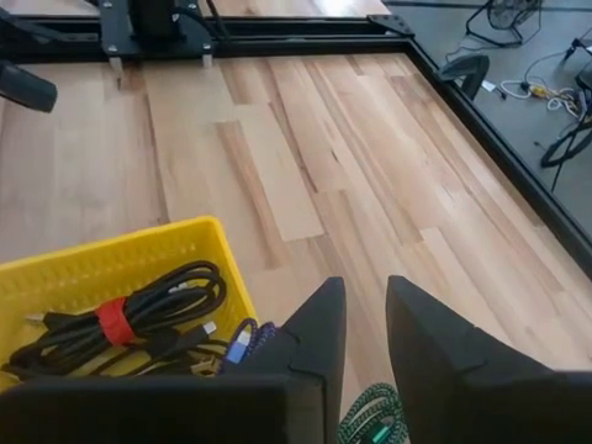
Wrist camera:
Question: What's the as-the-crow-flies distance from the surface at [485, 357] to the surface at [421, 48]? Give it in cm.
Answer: about 63.6 cm

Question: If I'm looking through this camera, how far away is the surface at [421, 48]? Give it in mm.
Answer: about 603 mm

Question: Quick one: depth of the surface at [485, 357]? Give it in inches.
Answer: about 2.4 in

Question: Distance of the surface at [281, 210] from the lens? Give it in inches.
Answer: about 15.5 in

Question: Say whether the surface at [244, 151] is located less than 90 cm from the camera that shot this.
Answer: yep

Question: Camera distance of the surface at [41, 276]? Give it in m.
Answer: about 0.263 m

